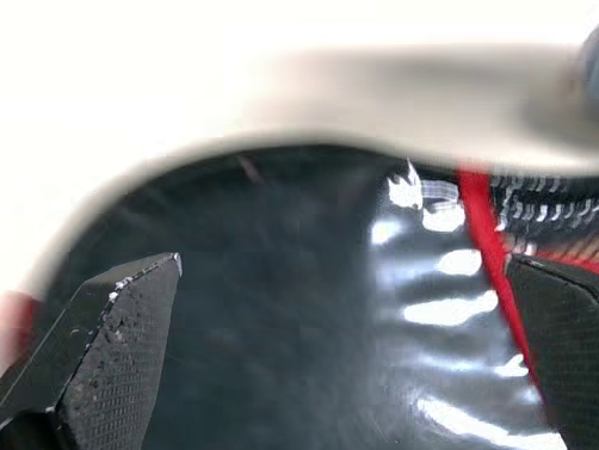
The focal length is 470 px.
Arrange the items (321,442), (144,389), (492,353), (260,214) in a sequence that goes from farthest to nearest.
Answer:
(260,214)
(492,353)
(321,442)
(144,389)

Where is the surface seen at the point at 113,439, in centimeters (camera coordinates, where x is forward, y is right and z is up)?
(6.6, -2.7, -3.1)

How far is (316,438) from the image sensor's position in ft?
0.45

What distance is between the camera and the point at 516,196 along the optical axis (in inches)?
8.19

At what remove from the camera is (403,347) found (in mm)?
160

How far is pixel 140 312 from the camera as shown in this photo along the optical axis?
0.260 feet

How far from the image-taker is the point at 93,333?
6.5 cm

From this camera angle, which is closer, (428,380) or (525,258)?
(525,258)

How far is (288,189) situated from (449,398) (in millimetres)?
104

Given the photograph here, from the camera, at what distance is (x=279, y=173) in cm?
20.7

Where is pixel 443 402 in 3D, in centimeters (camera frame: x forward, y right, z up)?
(15.0, 4.7, -5.8)

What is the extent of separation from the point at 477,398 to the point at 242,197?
0.12m

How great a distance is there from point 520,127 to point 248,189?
0.16 m

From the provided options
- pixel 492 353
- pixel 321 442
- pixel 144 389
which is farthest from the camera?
pixel 492 353

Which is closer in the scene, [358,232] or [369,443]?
[369,443]

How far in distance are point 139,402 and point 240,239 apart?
112 millimetres

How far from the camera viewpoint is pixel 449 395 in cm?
15.2

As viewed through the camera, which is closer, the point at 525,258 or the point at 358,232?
the point at 525,258

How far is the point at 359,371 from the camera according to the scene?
0.499 feet

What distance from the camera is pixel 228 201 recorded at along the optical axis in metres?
0.20

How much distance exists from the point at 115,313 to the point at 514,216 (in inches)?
7.02

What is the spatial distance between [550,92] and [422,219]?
0.528 feet

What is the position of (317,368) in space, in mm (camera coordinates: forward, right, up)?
(151, 6, -46)
